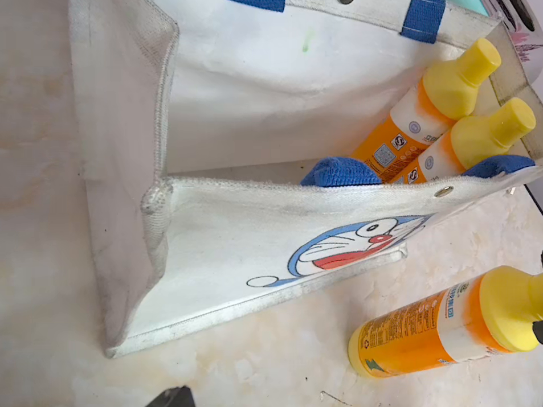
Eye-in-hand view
* **pixel 212,98 depth from viewpoint:** 0.308 m
* **pixel 212,98–pixel 284,97 distance:** 0.056 m
* **pixel 37,188 depth:** 0.363 m
* **pixel 337,357 depth value:** 0.385 m
* **pixel 476,399 depth estimate:** 0.415 m
* **pixel 284,97 observed depth:** 0.323 m
* **lens-to-pixel 269,206 distance:** 0.171 m
* **estimated depth of pixel 448,23:** 0.295 m
